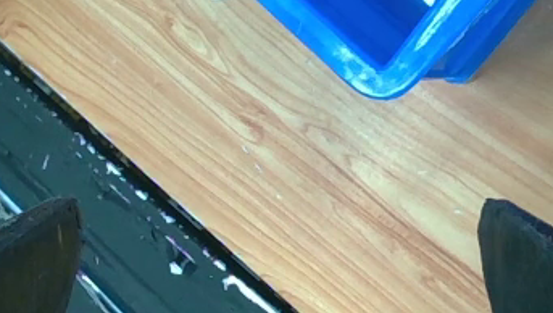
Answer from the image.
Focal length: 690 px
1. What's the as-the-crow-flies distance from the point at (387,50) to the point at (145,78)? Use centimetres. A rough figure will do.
As the crow flies, the point at (387,50) to the point at (145,78) is 17 cm.
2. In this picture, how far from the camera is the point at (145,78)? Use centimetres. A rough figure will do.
From the lens, the point at (145,78) is about 36 cm away.
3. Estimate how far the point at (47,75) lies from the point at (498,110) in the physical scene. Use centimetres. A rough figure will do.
Going straight from the point at (498,110) to the point at (47,75) covers 25 cm.
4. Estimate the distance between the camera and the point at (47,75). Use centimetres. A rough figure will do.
The depth of the point at (47,75) is 39 cm.
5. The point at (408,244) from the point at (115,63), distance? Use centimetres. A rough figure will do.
Going straight from the point at (408,244) to the point at (115,63) covers 18 cm.
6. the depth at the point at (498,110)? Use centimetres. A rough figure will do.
The point at (498,110) sits 27 cm from the camera.
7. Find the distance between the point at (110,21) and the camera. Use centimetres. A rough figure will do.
From where the picture was taken, the point at (110,21) is about 37 cm away.
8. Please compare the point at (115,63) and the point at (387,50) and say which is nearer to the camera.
When the point at (115,63) and the point at (387,50) are compared by distance to the camera, the closer is the point at (387,50).
